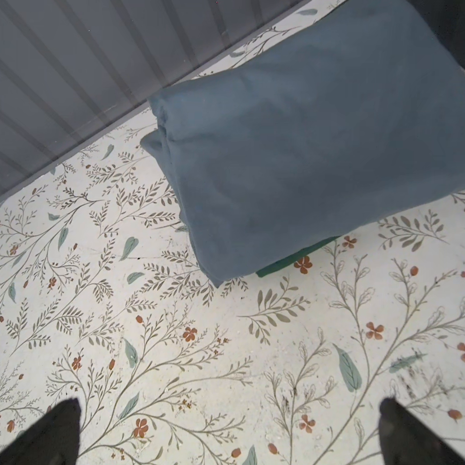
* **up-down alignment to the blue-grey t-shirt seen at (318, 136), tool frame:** Up: 5 centimeters
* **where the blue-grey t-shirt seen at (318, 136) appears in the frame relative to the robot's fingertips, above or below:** Above
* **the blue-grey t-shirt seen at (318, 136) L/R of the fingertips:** Right
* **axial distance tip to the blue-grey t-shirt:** 21 centimeters
